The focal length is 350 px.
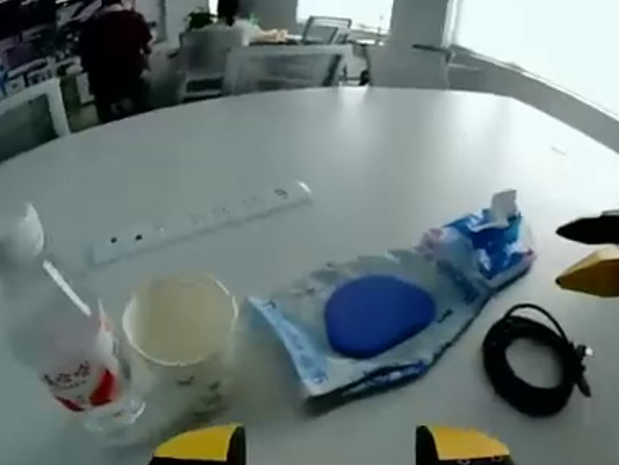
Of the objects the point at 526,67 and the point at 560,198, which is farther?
the point at 526,67

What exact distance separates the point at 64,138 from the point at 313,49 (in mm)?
834

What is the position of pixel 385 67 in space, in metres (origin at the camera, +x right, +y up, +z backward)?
(0.306, 0.712, -1.347)

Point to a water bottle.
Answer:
[56,329]

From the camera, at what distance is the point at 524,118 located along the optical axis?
0.878m

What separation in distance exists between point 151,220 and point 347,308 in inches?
12.18

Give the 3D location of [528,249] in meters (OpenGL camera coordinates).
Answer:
(0.278, -0.017, -0.380)

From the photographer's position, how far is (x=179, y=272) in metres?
0.372

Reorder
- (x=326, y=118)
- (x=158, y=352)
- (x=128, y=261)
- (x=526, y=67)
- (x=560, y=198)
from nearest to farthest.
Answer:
(x=158, y=352), (x=128, y=261), (x=560, y=198), (x=326, y=118), (x=526, y=67)

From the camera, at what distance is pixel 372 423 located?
9.35 inches

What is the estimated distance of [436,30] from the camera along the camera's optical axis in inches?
88.85

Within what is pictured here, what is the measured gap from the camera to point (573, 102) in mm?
1504

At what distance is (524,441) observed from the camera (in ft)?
0.678

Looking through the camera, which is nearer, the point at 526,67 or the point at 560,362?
the point at 560,362

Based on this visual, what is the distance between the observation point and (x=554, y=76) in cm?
161.5

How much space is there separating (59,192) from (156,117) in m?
0.355

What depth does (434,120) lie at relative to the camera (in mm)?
767

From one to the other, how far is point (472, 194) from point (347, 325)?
332mm
